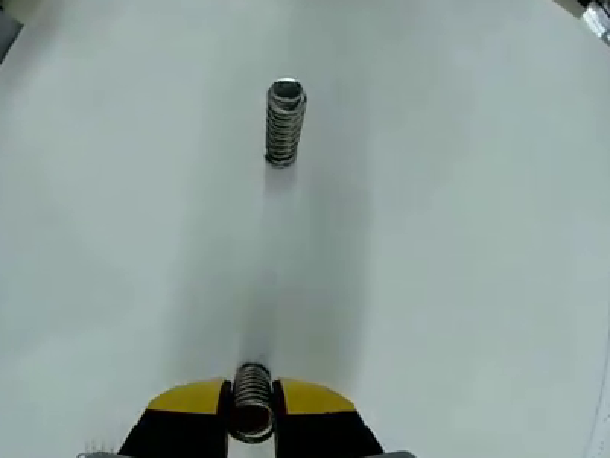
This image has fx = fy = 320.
Compute the depth of the coiled spring at (251, 403) in camera coordinates.
A: 670 millimetres
B: 189 millimetres
C: 101 millimetres
D: 356 millimetres
C: 101 millimetres
What's the distance to pixel (227, 210) from the camera position?
A: 80 millimetres
B: 309 millimetres
C: 157 millimetres
C: 157 millimetres
What's the range from the camera to pixel (285, 163)?
A: 165 millimetres
B: 241 millimetres
C: 352 millimetres
A: 165 millimetres
